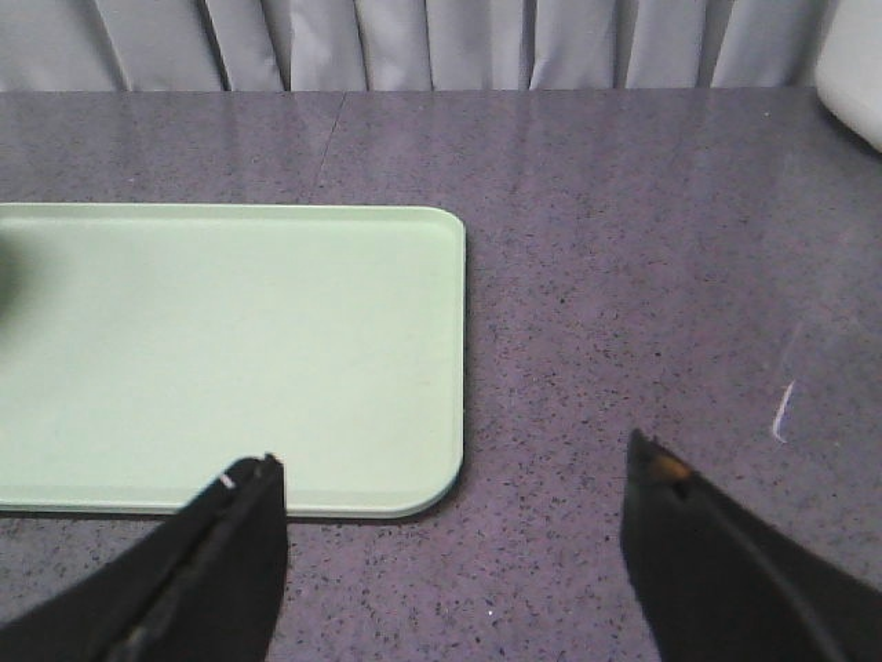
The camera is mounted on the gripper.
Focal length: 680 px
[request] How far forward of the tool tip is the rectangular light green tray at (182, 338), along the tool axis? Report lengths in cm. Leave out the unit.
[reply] 27.7
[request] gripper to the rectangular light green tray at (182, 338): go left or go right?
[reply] left
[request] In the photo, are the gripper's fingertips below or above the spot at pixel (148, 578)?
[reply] above
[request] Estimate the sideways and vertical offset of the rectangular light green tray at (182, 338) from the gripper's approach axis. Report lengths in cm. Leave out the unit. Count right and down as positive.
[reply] -15.7, 8.5
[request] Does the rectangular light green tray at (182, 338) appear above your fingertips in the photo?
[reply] yes
